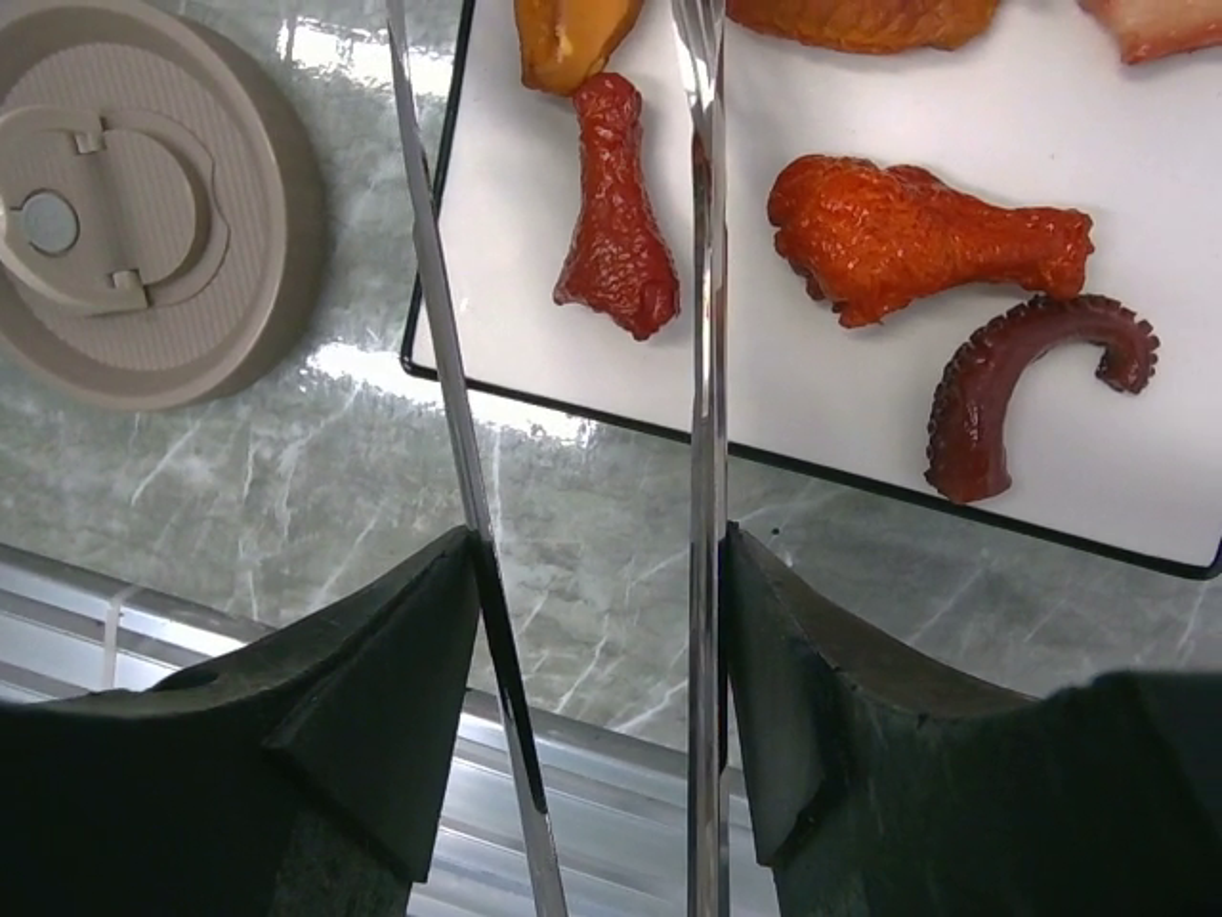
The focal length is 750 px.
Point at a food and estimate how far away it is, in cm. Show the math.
Position in the image: (875, 237)
Edge pixels: (777, 231), (1083, 277)
Span in the image = sqrt((1083 - 777)^2 + (277 - 231)^2) = 309 px
Actual span: about 7.0 cm
Depth = focal length * actual span / span in the image = 750 * 7.0 / 309 = 17.0 cm
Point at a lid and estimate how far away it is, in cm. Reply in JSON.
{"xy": [163, 186], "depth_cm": 20.8}
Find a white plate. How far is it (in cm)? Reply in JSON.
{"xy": [1033, 115], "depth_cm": 17.7}
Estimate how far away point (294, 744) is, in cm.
7.0
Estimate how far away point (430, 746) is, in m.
0.12
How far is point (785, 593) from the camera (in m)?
0.11
